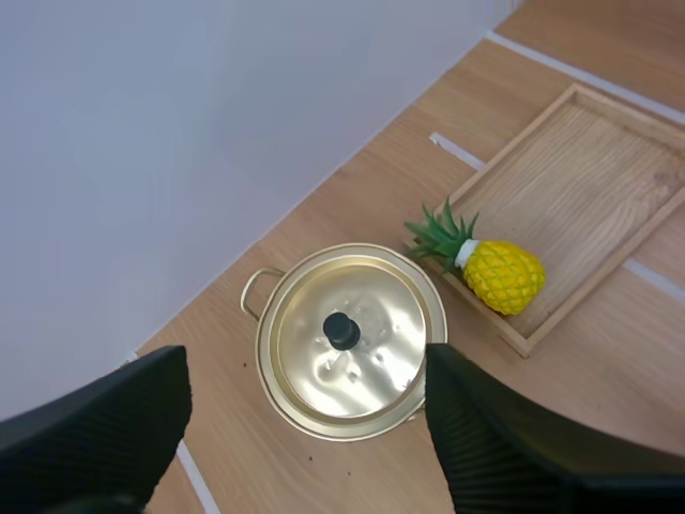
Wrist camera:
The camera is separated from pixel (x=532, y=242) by 0.407m.
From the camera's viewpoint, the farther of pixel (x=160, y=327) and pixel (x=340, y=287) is pixel (x=160, y=327).
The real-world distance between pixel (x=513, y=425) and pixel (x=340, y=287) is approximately 0.311m.
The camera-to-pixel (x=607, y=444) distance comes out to 0.062m.
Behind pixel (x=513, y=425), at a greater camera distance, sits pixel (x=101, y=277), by 0.335m.
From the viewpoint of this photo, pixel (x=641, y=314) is 0.361m away.
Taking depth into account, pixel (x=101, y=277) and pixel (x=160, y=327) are 0.119m apart.
